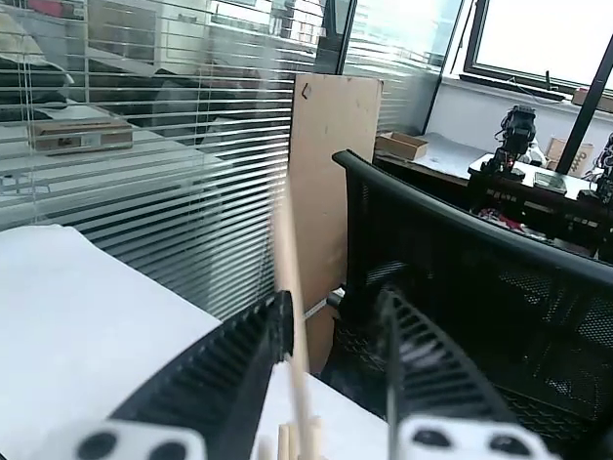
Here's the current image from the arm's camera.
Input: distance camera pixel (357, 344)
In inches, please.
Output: roughly 29.1 inches
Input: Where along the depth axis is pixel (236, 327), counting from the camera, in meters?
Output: roughly 0.110 meters
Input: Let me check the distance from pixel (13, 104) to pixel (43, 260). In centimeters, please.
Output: roughly 22.2 centimeters
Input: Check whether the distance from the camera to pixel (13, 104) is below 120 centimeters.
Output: yes
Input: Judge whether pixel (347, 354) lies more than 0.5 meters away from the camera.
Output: yes
